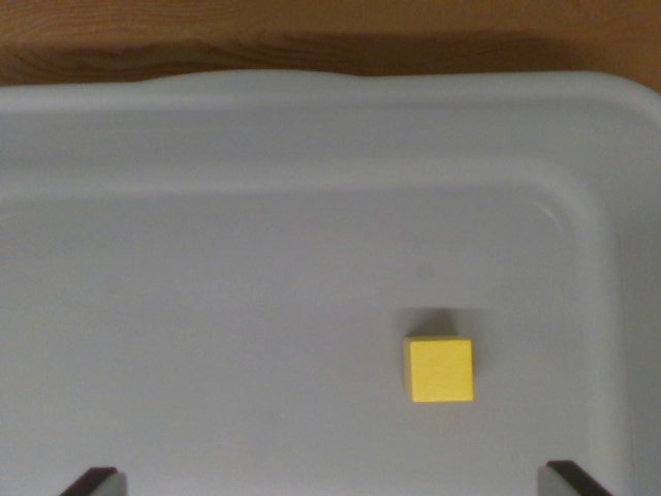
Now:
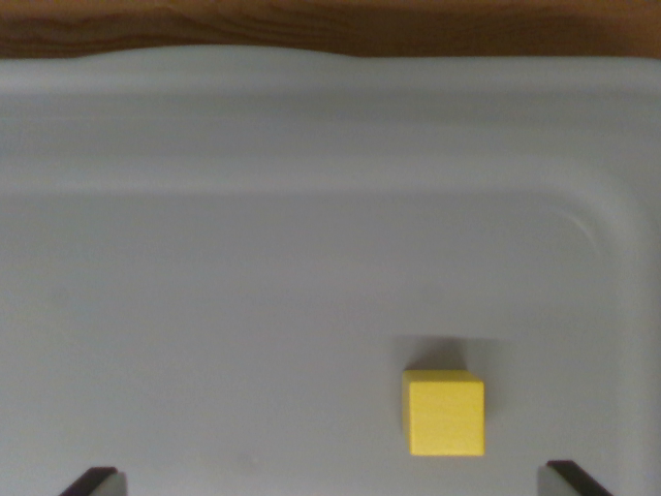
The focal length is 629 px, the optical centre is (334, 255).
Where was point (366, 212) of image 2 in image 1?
[368, 205]
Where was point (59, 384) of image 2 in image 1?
[113, 358]
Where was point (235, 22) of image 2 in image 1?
[254, 49]
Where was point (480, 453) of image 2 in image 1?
[470, 398]
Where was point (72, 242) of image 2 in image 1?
[122, 237]
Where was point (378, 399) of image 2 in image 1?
[383, 362]
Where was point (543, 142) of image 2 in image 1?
[514, 143]
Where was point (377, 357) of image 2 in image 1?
[382, 326]
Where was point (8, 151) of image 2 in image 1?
[67, 162]
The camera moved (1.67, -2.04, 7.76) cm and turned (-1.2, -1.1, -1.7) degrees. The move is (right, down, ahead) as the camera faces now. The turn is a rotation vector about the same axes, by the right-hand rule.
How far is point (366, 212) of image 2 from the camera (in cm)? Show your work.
Match in image 1: (368, 205)
Lens distortion: small
Without the rotation = (368, 205) rotated by (1.2, 1.1, 1.7) degrees = (382, 193)
Disparity in y = 193 − 212 = -19 px
Pixels from centre = 193 − 255 = -62 px
Depth = (focal length × move down − pixels from centre × move ahead) / disparity = (629 × (-2.04) − (-62) × 7.76) / (-19) = (-1283.16 − (-481.12)) / (-19) = -802.04 / (-19) = 42.2 cm
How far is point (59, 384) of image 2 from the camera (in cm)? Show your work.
Match in image 1: (113, 358)
Lens distortion: small
Without the rotation = (113, 358) rotated by (1.2, 1.1, 1.7) degrees = (124, 338)
Disparity in x = 124 − 59 = 65 px
Pixels from centre = 124 − 334 = -210 px
Depth = (focal length × move right − pixels from centre × move ahead) / disparity = (629 × 1.67 − (-210) × 7.76) / 65 = (1050.43 − (-1629.6)) / 65 = 2680.03 / 65 = 41.2 cm
